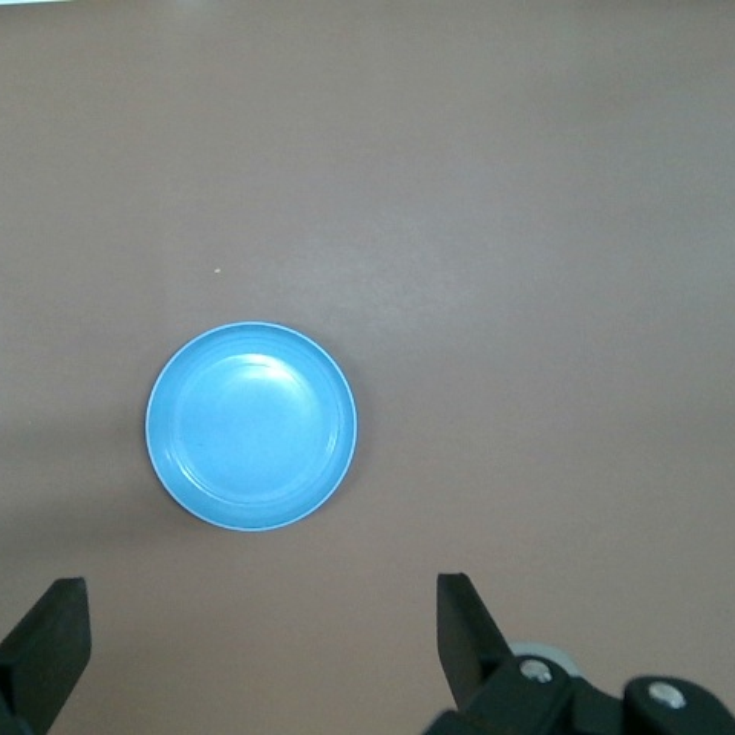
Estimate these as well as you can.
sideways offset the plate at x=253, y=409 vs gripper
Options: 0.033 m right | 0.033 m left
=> 0.033 m left
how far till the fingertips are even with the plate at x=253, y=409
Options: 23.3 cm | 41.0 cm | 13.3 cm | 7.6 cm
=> 41.0 cm
